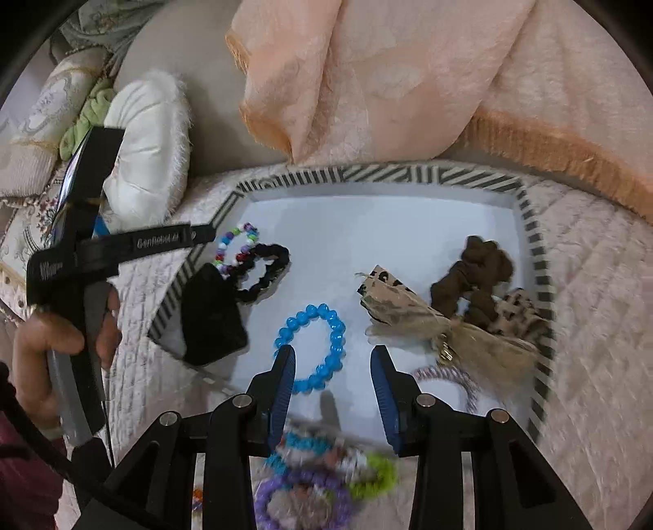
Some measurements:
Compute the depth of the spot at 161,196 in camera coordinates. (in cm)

36.9

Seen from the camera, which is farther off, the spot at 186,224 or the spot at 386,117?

spot at 386,117

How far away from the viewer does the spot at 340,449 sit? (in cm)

13.8

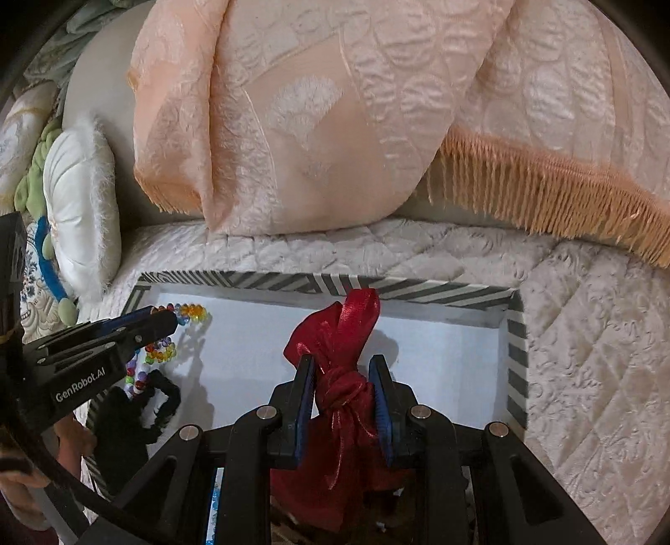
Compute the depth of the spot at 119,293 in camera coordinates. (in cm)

31.3

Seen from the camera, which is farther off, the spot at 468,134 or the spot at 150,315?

spot at 150,315

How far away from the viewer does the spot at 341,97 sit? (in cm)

10.9

